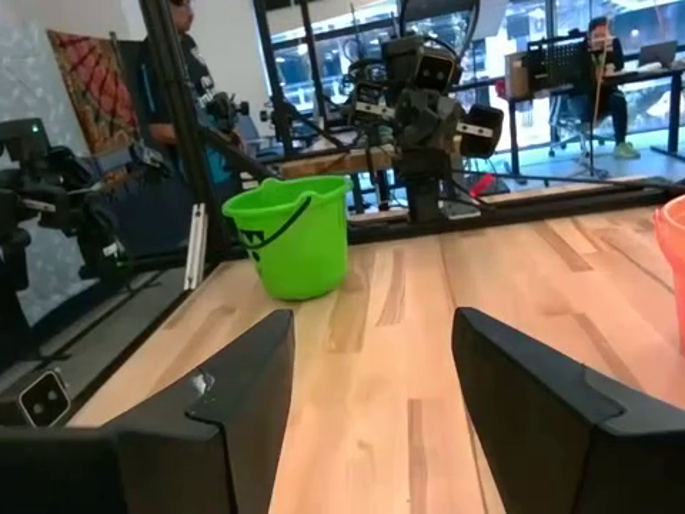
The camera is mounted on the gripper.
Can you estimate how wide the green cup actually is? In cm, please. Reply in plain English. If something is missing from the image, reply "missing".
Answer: I'd estimate 13 centimeters.
